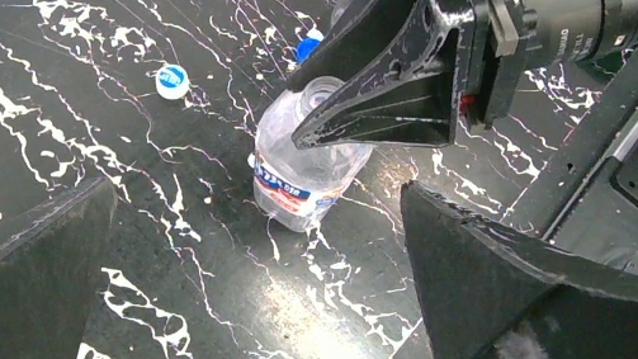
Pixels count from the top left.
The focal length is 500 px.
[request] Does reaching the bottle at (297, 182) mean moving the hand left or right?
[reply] Right
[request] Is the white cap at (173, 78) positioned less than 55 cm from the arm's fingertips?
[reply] Yes
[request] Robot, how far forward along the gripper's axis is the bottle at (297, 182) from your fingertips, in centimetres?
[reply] 9.1 cm
